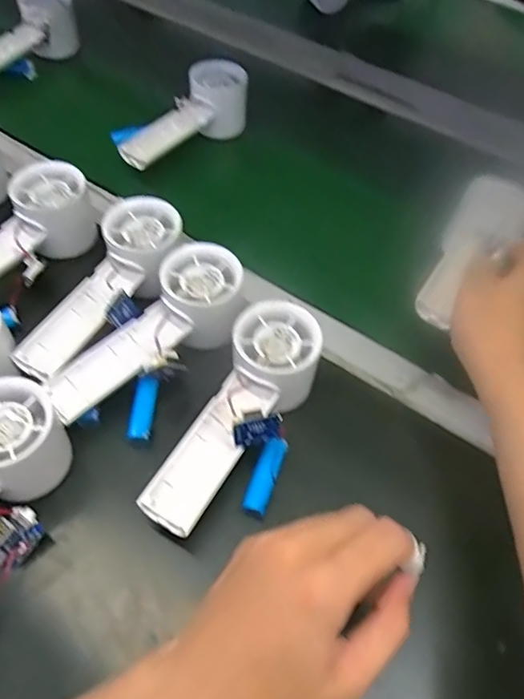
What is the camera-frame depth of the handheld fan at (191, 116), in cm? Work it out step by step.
Opposite edges: (237, 64), (139, 171)
Physical size across the view ≈ 14.6 cm
Apparent size = √((237 − 139)² + (171 − 64)²) = 145 px
Focal length ≈ 540 px
Depth = focal length × physical size / apparent size = 540 × 14.6 / 145 = 54.4 cm
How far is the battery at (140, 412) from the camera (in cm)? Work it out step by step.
Opposite edges: (149, 374), (136, 441)
Physical size across the view ≈ 4.6 cm
Apparent size = √((149 − 136)² + (441 − 374)²) = 68 px
Depth = focal length × physical size / apparent size = 540 × 4.6 / 68 = 36.5 cm
